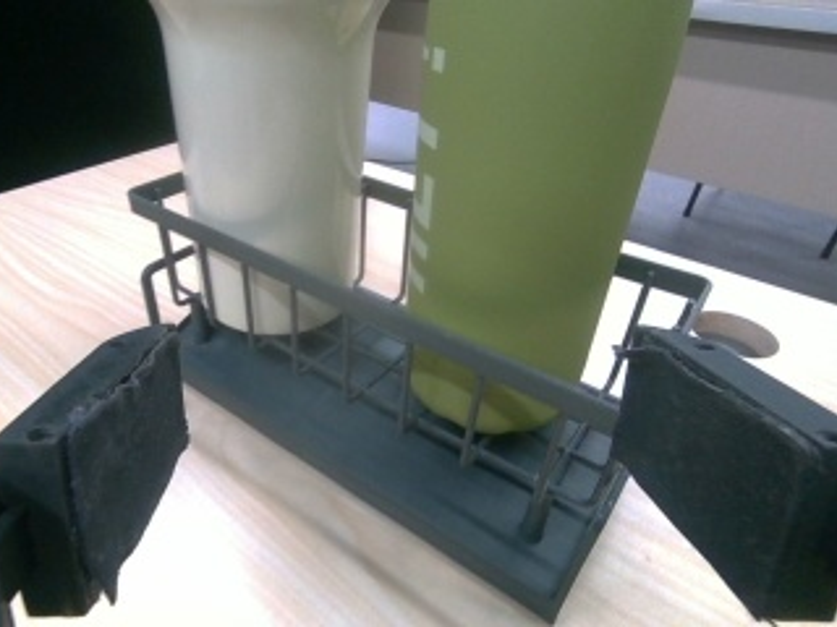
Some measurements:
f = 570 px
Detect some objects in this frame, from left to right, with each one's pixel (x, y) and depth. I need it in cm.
- white cup: [270, 97]; 20.5 cm
- dark gray wire rack: [521, 513]; 22.0 cm
- green bottle: [540, 118]; 14.6 cm

